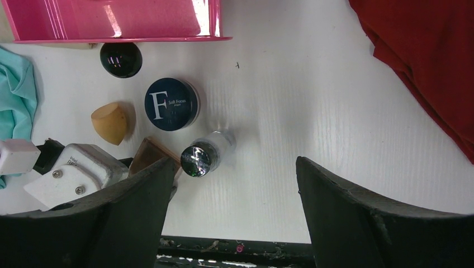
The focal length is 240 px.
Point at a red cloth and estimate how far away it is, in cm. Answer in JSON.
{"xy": [418, 30], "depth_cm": 22.1}
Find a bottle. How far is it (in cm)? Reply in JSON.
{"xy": [211, 148], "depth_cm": 22.5}
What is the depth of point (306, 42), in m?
0.26
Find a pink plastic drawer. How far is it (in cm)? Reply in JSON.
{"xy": [46, 20], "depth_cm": 20.5}
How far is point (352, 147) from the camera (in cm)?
26.9
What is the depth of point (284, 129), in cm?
28.3
